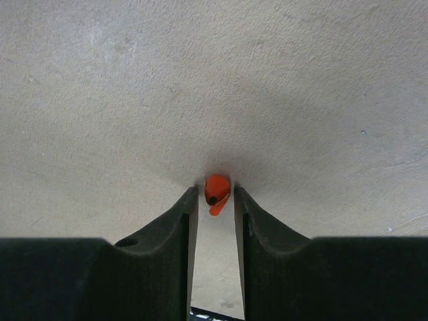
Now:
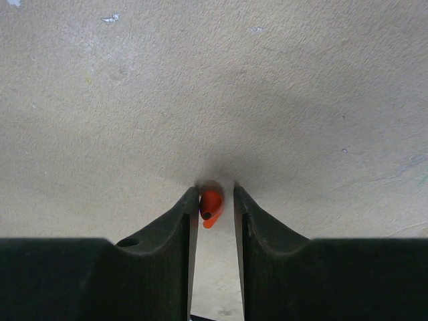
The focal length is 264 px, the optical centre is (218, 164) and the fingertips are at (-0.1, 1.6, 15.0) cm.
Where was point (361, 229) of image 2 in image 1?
[374, 217]
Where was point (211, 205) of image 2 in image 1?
[217, 189]
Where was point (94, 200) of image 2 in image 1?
[95, 185]
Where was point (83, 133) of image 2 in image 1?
[85, 110]
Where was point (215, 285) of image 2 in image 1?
[218, 277]
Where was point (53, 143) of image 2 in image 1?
[51, 121]
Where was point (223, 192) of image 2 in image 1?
[230, 179]
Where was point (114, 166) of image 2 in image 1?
[117, 148]
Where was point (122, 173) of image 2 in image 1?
[125, 155]
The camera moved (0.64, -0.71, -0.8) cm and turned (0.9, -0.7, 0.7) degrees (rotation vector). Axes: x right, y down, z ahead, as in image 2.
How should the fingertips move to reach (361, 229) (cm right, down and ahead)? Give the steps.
Match in image 1: (374, 217)
Lens distortion: small
Without the rotation = (374, 217) rotated by (-0.9, 0.7, -0.7) degrees = (380, 220)
Disparity in x = 380 - 361 = 19 px
Pixels from centre = 380 - 218 = 162 px
Depth = (focal length * move right - pixels from centre * move ahead) / disparity = (264 * 0.64 - 162 * (-0.8)) / 19 = (168.96 - (-129.6)) / 19 = 298.56 / 19 = 15.7 cm
Right of the camera = (x - centre x) * depth / focal length = (361 - 218) * 15.7 / 264 = 8.5 cm
Down from the camera = (y - centre y) * depth / focal length = (229 - 164) * 15.7 / 264 = 3.9 cm
Offset = (right, down, depth) - fingertips = (8.5, 3.9, 15.7) - (-0.1, 1.6, 15.0) = (8.6, 2.3, 0.7) cm
If I closed now, would that point be between the fingertips? no
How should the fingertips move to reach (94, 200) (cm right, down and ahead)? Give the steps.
Match in image 1: (95, 185)
Lens distortion: small
Without the rotation = (95, 185) rotated by (-0.9, 0.7, -0.7) degrees = (99, 191)
Disparity in y = 191 - 200 = -9 px, too small to triangulate
Estimated depth: about 16.6 cm
Right of the camera = (x - centre x) * depth / focal length = (94 - 218) * 16.6 / 264 = -7.8 cm
Down from the camera = (y - centre y) * depth / focal length = (200 - 164) * 16.6 / 264 = 2.3 cm
Offset = (right, down, depth) - fingertips = (-7.8, 2.3, 16.6) - (-0.1, 1.6, 15.0) = (-7.7, 0.7, 1.6) cm
If I closed now, would that point be between the fingertips? no
